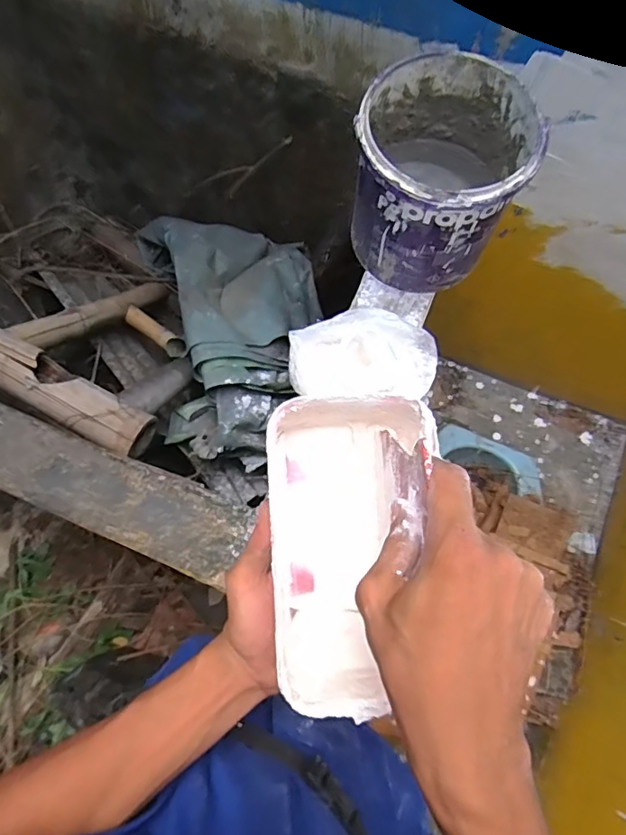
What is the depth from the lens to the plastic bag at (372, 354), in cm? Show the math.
Edges: (289, 353), (437, 355)
Real size across the line of sight ≈ 17.0 cm
Size in the image = √((437 − 289)² + (355 − 353)²) = 148 px
Focal length ≈ 530 px
Depth = focal length × real size ÷ size in the image = 530 × 17.0 ÷ 148 = 60.9 cm
